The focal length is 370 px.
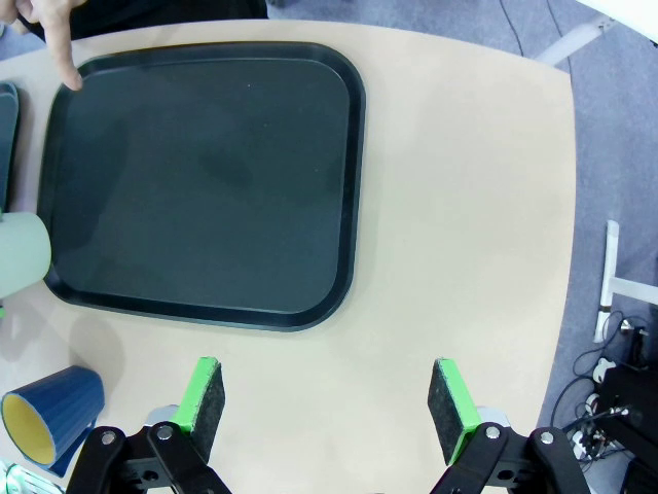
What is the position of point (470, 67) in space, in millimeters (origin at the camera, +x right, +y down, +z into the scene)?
(143, -193, 324)

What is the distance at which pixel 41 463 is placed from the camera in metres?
0.24

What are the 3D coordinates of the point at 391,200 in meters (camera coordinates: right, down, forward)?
(0.057, -0.053, 0.336)

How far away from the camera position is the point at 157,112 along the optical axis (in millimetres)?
322

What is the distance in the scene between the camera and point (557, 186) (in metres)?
0.34

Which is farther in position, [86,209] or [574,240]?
[574,240]

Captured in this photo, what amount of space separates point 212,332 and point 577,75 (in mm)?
1550

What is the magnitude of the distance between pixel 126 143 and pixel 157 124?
39mm

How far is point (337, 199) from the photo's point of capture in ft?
1.09

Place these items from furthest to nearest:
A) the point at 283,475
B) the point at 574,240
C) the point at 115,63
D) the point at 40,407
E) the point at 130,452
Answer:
the point at 574,240 → the point at 283,475 → the point at 115,63 → the point at 40,407 → the point at 130,452

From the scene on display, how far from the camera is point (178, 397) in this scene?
1.155 feet

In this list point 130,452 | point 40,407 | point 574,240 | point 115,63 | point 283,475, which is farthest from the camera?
point 574,240

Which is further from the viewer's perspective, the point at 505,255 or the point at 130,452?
the point at 505,255

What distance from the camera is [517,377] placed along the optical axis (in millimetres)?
356

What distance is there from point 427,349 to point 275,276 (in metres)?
0.16

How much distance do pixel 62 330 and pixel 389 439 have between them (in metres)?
0.39

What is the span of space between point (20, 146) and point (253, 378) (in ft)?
1.30

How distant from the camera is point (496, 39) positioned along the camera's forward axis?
3.645 ft

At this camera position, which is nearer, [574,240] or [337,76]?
[337,76]

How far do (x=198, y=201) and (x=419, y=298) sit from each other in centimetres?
22.8

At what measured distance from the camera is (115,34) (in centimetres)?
31.5

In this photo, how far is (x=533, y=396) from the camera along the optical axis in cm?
35.9

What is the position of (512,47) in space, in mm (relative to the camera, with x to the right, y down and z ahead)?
(685, -783, 1115)
